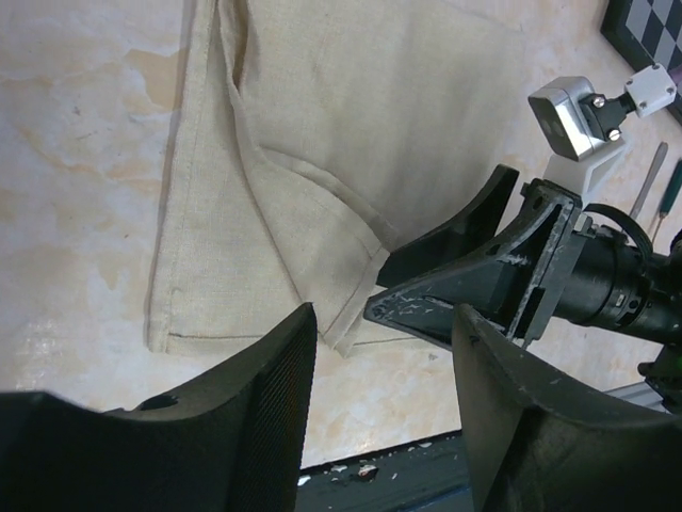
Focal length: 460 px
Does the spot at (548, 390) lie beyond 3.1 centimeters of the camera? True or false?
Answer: True.
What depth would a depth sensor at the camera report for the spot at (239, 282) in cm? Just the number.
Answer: 28.1
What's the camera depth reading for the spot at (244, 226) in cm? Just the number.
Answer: 27.5
